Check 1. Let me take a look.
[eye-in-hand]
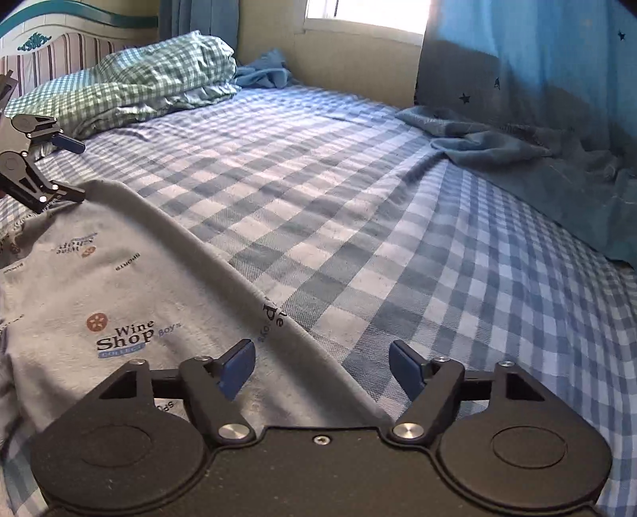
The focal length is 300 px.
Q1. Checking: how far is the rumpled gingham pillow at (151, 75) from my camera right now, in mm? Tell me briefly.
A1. Somewhere near 492 millimetres.

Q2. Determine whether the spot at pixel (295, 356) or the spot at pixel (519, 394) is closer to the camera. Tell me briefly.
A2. the spot at pixel (519, 394)

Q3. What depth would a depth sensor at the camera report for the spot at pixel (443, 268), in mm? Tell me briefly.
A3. 265 millimetres or so.

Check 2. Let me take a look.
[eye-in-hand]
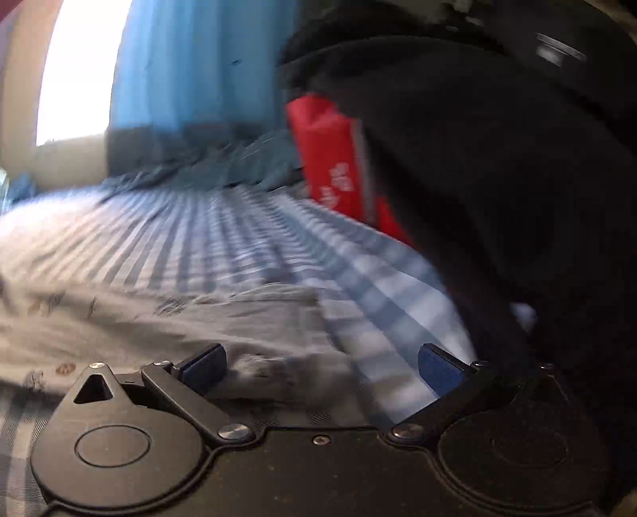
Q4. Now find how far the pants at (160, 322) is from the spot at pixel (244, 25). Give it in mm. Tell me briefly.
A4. Best guess: 1552 millimetres.

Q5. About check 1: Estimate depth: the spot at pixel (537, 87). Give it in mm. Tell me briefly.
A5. 568 millimetres.

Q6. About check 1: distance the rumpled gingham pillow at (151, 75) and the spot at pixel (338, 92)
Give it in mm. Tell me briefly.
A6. Just about 612 millimetres.

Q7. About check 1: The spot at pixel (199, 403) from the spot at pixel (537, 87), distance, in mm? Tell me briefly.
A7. About 1009 millimetres.

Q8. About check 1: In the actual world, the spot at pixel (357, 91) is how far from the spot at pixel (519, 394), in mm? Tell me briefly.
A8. approx 1051 millimetres

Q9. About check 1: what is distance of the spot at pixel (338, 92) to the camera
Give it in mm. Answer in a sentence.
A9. The depth is 874 millimetres.

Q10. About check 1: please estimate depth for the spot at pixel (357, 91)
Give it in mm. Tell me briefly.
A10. Depth: 882 millimetres.

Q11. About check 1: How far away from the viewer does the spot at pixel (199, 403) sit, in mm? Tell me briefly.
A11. Close to 66 millimetres.

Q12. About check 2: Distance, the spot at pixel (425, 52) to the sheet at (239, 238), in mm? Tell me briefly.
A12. Roughly 330 millimetres in a straight line.

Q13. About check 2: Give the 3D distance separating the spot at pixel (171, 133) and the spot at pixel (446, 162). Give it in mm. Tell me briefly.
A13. Around 1414 millimetres, point to point.

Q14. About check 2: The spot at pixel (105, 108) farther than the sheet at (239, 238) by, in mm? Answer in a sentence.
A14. The spot at pixel (105, 108) is 600 millimetres farther back.

